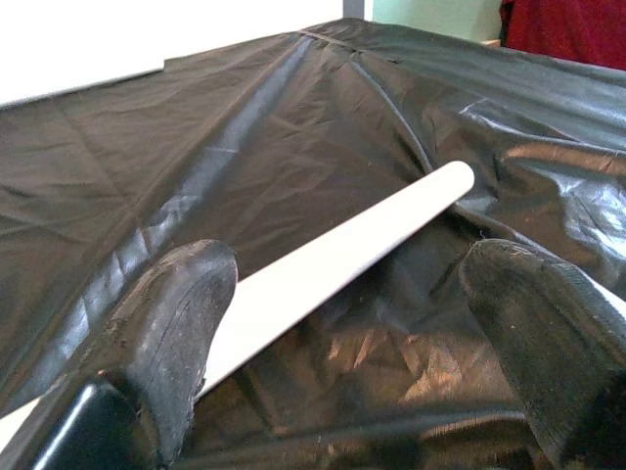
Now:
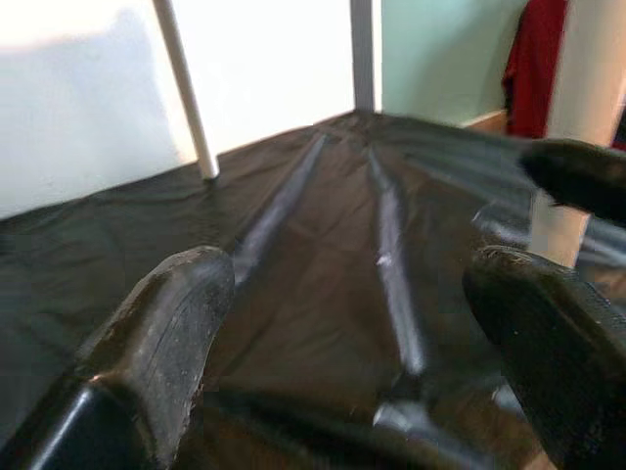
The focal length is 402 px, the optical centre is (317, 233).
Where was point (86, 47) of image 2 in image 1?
out of view
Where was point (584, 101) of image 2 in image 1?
out of view
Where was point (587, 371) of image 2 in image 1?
on the gripper
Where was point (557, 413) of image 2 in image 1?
on the gripper
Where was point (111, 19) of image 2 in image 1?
out of view
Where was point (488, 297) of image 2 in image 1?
on the gripper
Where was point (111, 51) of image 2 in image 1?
out of view
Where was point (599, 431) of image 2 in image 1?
on the gripper
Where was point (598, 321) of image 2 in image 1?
on the gripper
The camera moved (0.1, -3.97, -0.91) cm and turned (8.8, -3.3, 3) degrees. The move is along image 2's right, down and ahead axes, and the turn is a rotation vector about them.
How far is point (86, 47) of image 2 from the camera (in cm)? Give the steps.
Same point in image 1: out of view, so can't triangulate
Depth ≈ 52.5 cm
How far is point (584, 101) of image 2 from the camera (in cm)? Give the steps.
Same point in image 1: out of view, so can't triangulate
Depth ≈ 18.7 cm
